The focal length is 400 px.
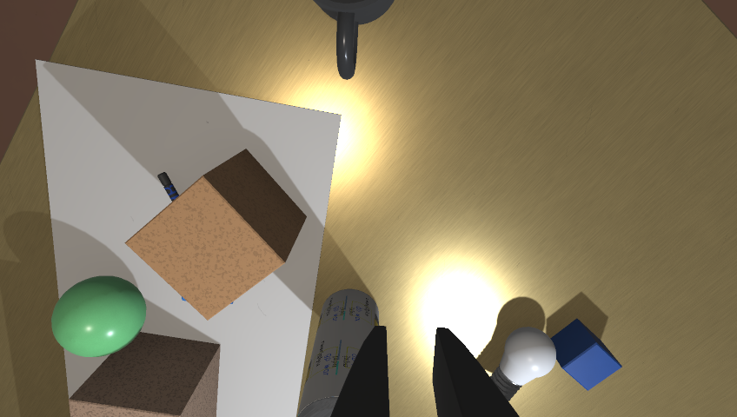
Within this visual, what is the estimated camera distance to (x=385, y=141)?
1.047 feet

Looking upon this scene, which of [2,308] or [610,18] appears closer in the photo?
[610,18]

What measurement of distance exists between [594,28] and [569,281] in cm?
20.9

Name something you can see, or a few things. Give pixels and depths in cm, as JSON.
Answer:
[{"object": "cube", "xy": [583, 354], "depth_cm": 34.0}, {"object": "bulb", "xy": [524, 360], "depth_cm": 34.0}, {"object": "can", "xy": [336, 348], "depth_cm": 28.4}, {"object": "box", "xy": [222, 234], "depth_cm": 25.2}, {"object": "ball", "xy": [98, 316], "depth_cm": 30.9}]

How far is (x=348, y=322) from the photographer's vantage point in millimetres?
313

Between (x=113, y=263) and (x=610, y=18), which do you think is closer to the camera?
(x=610, y=18)

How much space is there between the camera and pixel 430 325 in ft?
1.234

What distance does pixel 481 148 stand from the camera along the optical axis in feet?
1.049

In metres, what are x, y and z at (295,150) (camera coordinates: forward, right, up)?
(0.321, -0.058, 0.046)

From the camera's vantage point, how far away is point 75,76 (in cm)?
30.5

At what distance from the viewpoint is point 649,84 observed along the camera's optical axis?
0.987 feet

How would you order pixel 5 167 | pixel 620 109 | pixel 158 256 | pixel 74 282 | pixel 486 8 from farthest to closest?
1. pixel 74 282
2. pixel 5 167
3. pixel 620 109
4. pixel 486 8
5. pixel 158 256

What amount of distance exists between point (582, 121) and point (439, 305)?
0.196m

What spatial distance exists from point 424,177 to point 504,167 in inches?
2.56

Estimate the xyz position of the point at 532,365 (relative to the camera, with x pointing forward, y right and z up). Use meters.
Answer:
(0.338, 0.139, -0.133)

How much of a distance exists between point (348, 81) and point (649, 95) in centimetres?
22.9

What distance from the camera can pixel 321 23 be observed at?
0.292 m

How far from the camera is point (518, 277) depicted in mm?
357
